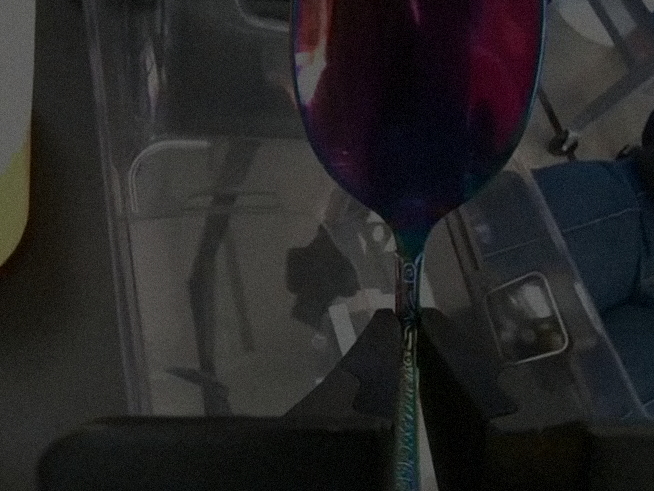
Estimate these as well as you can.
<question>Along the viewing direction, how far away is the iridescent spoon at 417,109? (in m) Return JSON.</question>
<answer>{"estimate_m": 0.086}</answer>
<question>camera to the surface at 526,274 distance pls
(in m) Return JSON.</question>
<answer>{"estimate_m": 0.229}</answer>
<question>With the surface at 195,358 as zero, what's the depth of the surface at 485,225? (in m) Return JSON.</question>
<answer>{"estimate_m": 0.083}</answer>
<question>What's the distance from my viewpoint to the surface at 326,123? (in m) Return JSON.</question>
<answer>{"estimate_m": 0.089}</answer>
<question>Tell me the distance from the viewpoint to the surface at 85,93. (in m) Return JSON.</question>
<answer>{"estimate_m": 0.218}</answer>
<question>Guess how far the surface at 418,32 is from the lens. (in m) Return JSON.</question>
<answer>{"estimate_m": 0.080}</answer>
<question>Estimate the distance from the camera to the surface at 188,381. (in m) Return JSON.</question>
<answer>{"estimate_m": 0.181}</answer>
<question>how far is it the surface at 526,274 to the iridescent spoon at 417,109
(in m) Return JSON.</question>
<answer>{"estimate_m": 0.174}</answer>
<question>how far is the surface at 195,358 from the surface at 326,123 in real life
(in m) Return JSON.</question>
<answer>{"estimate_m": 0.131}</answer>
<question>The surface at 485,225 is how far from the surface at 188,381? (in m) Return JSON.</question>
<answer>{"estimate_m": 0.190}</answer>
